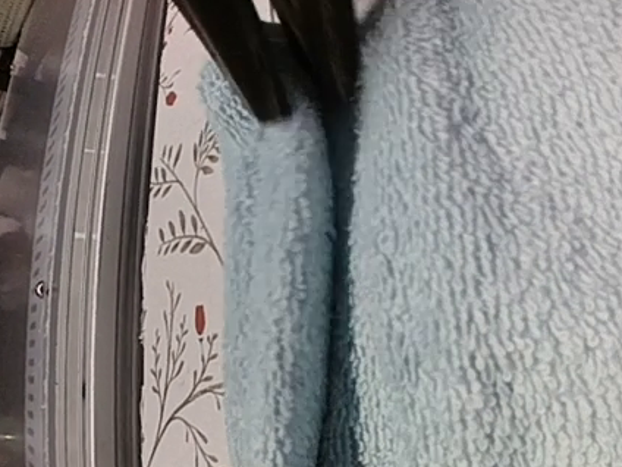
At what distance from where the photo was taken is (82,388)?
19.8 cm

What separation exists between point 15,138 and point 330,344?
50.3 centimetres

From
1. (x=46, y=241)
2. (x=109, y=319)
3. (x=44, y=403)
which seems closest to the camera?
(x=109, y=319)

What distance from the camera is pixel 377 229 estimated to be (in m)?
0.079

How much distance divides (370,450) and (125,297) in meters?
0.163

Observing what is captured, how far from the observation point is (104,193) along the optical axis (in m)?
0.215

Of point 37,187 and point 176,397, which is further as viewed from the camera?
point 37,187

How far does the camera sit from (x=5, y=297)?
14.41 inches

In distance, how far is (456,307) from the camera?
0.221 ft

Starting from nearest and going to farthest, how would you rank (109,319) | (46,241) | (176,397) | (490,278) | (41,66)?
(490,278), (176,397), (109,319), (46,241), (41,66)

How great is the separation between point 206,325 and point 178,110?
80mm

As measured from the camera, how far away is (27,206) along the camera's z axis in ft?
1.118

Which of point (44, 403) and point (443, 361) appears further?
point (44, 403)

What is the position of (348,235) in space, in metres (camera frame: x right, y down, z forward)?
(0.006, 0.000, 0.084)

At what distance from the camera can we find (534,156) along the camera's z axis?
0.212ft

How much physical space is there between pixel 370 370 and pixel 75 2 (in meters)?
0.411

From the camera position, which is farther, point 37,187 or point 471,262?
point 37,187

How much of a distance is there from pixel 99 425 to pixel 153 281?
0.078 m

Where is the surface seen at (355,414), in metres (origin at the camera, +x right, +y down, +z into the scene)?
(0.008, 0.029, 0.078)

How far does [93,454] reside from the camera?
0.600ft

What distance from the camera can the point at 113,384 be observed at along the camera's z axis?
19.5cm

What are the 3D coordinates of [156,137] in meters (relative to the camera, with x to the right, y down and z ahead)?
(-0.058, -0.037, 0.180)

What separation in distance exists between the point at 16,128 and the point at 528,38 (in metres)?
0.539
